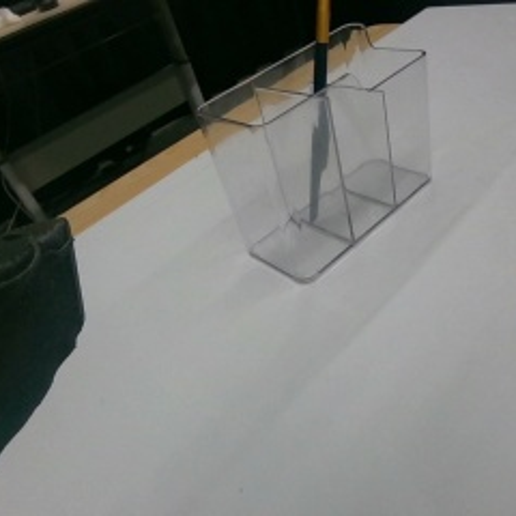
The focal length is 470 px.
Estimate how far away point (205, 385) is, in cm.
23.6
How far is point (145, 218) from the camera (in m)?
0.39
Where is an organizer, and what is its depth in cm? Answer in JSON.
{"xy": [321, 153], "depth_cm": 24.1}
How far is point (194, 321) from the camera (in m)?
0.28
